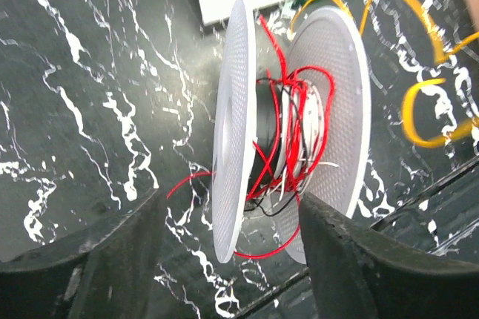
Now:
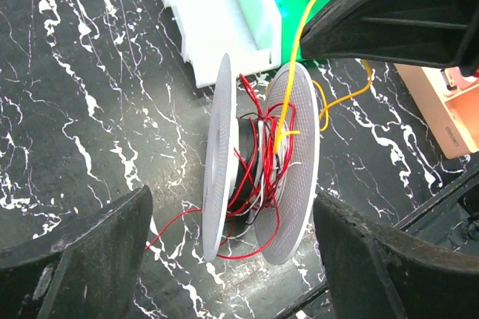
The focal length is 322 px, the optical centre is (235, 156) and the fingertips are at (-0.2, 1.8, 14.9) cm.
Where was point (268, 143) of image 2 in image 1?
[293, 128]
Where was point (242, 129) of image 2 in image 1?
[260, 100]
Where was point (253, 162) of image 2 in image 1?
[273, 152]
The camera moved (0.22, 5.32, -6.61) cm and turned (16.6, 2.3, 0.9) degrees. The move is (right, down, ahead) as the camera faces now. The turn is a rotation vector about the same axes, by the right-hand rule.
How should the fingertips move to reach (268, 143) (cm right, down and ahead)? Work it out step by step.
Same point in image 1: (293, 128)
Lens distortion: small
Corrected for the turn = (293, 128) rotated by (-16.6, -2.3, -0.9) degrees = (281, 221)
Disparity in y = 221 - 143 = 78 px
Pixels from centre = 221 - 156 = 65 px
Depth = (focal length * move down - pixels from centre * move ahead) / disparity = (322 * 5.32 - 65 * (-6.61)) / 78 = (1713.04 - (-429.65)) / 78 = 2142.69 / 78 = 27.5 cm
Right of the camera = (x - centre x) * depth / focal length = (268 - 235) * 27.5 / 322 = 2.8 cm
Down from the camera = (y - centre y) * depth / focal length = (143 - 156) * 27.5 / 322 = -1.1 cm
Offset = (right, down, depth) - fingertips = (2.8, -1.1, 27.5) - (-0.2, 1.8, 14.9) = (3.0, -2.9, 12.6) cm
Would closing now pinch that exact spot? no
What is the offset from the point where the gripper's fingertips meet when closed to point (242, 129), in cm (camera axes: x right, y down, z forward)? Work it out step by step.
Same point in image 1: (260, 100)
Lens distortion: small
Corrected for the turn = (260, 100) rotated by (-16.6, -2.3, -0.9) degrees = (247, 194)
Disparity in y = 194 - 129 = 65 px
Pixels from centre = 194 - 156 = 38 px
Depth = (focal length * move down - pixels from centre * move ahead) / disparity = (322 * 5.32 - 38 * (-6.61)) / 65 = (1713.04 - (-251.18)) / 65 = 1964.22 / 65 = 30.2 cm
Right of the camera = (x - centre x) * depth / focal length = (242 - 235) * 30.2 / 322 = 0.7 cm
Down from the camera = (y - centre y) * depth / focal length = (129 - 156) * 30.2 / 322 = -2.5 cm
Offset = (right, down, depth) - fingertips = (0.7, -2.5, 30.2) - (-0.2, 1.8, 14.9) = (0.9, -4.3, 15.3) cm
Would closing now pinch that exact spot? no
